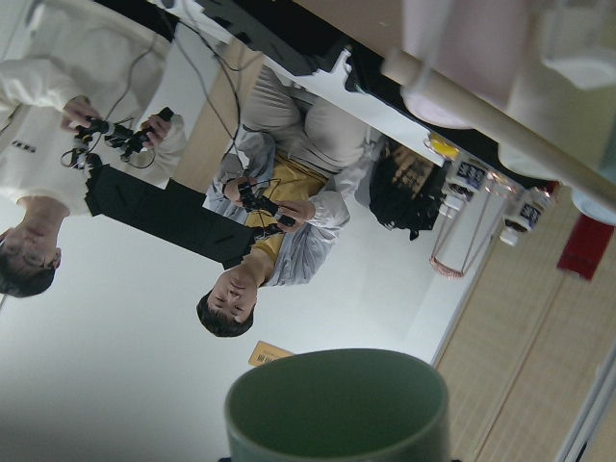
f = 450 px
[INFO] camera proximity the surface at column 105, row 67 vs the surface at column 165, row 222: the surface at column 165, row 222
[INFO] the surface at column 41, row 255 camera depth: 4.3 ft
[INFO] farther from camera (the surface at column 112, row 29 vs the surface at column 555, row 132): the surface at column 112, row 29
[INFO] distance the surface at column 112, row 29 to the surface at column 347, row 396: 5.0 ft
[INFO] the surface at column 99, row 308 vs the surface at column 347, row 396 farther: the surface at column 99, row 308
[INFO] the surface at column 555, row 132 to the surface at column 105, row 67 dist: 4.7 ft
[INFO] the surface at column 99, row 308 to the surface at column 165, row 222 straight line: 5.3 ft
